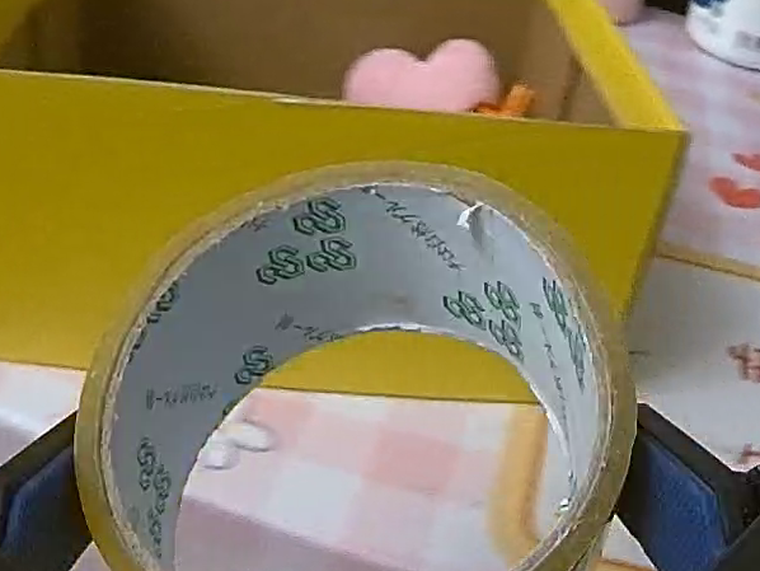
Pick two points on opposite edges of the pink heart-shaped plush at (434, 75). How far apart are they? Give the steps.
Actual size ≈ 7.6 cm
Endpoints: (345, 75), (498, 75)
Size in pixels = 498 − 345 = 153 px
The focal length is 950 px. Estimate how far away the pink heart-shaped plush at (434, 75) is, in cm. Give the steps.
Depth = focal length × actual size / size in pixels = 950 × 7.6 / 153 = 47.2 cm
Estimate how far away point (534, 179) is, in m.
0.290
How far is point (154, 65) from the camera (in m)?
0.492
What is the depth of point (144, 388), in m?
0.139
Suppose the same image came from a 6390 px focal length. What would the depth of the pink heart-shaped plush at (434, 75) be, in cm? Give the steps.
Depth = focal length × actual size / size in pixels = 6390 × 7.6 / 153 = 317.4 cm
